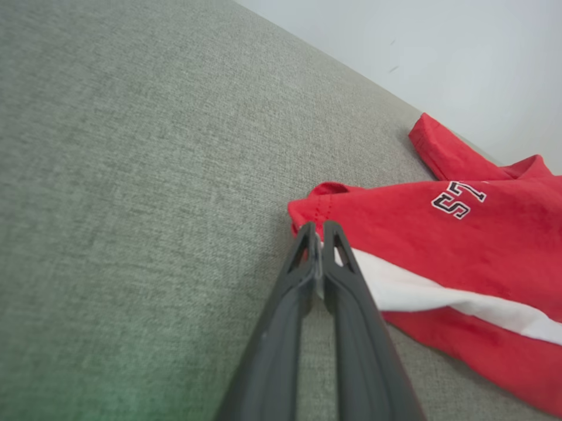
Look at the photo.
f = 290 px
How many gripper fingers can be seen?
There are two gripper fingers.

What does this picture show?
A dark two-fingered gripper is over the edge of a red and white piece of clothing with a number on it, lying on a grey-green surface.

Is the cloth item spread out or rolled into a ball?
Spread out, a bit rumpled

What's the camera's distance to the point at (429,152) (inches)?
8.6 in.

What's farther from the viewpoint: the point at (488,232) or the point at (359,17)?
The point at (359,17).

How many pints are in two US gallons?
There are 16 US pints in two US gallons.

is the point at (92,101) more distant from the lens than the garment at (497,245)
No.

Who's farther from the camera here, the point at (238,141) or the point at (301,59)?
The point at (301,59).

